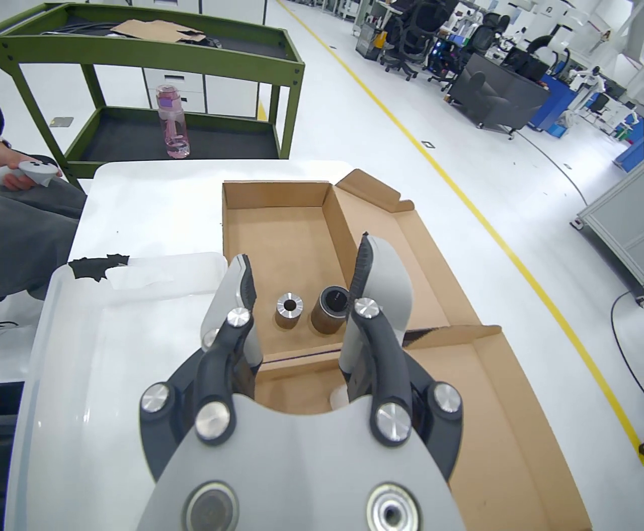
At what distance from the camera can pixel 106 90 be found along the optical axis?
5.769 ft

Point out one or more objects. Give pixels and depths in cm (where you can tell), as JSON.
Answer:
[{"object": "pink bottle", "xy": [174, 120], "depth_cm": 74.0}, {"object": "clear plastic tray", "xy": [100, 352]}, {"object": "silver bushing", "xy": [290, 310], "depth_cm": 36.4}, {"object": "dark cylinder", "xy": [330, 308], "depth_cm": 36.1}]

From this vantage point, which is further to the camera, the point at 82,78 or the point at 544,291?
the point at 82,78

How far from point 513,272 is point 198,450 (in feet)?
6.38

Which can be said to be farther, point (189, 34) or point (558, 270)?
point (558, 270)

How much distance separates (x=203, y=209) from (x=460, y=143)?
9.674 ft

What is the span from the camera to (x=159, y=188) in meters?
0.49

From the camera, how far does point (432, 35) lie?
3342 millimetres

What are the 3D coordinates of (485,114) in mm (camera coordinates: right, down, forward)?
(2151, -1784, 2863)

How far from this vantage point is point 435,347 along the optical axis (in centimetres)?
36.5

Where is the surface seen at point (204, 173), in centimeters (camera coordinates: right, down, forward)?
(-25.1, -18.6, 54.0)

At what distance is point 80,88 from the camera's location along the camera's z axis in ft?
5.56

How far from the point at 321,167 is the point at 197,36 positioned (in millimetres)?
529

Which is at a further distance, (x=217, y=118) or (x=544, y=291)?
(x=544, y=291)

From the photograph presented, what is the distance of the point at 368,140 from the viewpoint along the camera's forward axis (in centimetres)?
205.3

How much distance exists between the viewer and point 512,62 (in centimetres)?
267.1

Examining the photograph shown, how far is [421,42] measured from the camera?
11.283 ft

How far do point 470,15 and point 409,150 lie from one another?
381.7 centimetres
